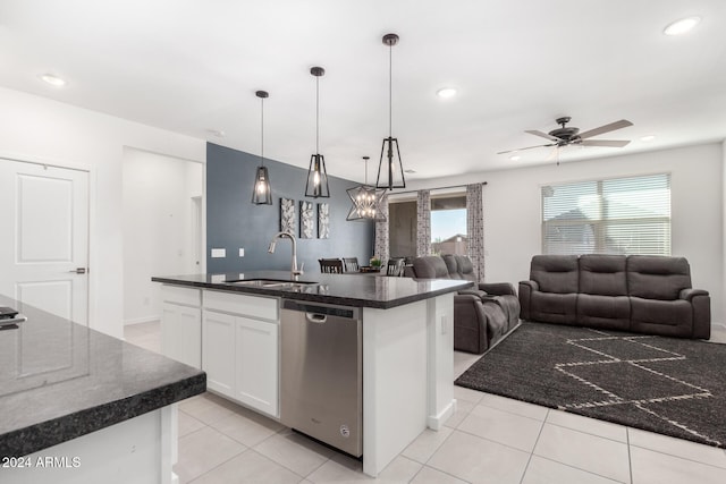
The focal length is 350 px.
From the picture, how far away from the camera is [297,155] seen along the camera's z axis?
18.0ft

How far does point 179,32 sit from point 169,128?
7.17 ft

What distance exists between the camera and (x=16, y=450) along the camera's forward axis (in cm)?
48

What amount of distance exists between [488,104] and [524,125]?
33.1 inches

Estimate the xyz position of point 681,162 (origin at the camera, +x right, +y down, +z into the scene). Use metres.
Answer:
(4.62, -1.15, 5.06)

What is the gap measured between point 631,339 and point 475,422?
3.16m

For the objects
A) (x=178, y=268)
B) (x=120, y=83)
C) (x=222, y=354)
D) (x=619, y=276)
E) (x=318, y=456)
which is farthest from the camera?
(x=178, y=268)

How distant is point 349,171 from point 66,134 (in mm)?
4129

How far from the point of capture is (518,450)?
198cm

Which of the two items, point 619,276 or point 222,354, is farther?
point 619,276

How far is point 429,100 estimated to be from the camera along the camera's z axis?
341 centimetres

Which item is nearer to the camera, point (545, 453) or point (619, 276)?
point (545, 453)

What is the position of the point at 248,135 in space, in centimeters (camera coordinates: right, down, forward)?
(-146, -137, 446)

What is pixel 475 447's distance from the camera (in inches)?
79.5

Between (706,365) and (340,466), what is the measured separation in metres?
3.65

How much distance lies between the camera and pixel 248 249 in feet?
17.2

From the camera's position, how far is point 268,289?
213 centimetres

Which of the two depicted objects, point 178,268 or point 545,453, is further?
point 178,268

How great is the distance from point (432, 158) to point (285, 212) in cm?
258

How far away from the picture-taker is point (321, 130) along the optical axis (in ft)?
14.1

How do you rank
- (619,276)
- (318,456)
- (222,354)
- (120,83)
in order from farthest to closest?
1. (619,276)
2. (120,83)
3. (222,354)
4. (318,456)

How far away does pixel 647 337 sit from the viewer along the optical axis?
4.32 metres

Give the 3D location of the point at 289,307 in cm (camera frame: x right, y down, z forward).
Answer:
(-43, 39, 205)
